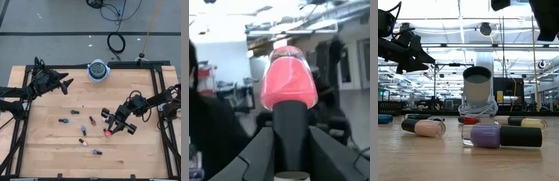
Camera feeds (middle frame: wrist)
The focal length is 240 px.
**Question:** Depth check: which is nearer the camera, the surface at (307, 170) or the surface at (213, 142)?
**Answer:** The surface at (307, 170)

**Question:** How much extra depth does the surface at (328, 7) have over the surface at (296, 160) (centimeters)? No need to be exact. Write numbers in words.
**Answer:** Four hundred fifty centimetres

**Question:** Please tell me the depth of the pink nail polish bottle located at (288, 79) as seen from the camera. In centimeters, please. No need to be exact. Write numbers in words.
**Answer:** Eleven centimetres

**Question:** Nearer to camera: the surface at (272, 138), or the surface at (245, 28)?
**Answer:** The surface at (272, 138)

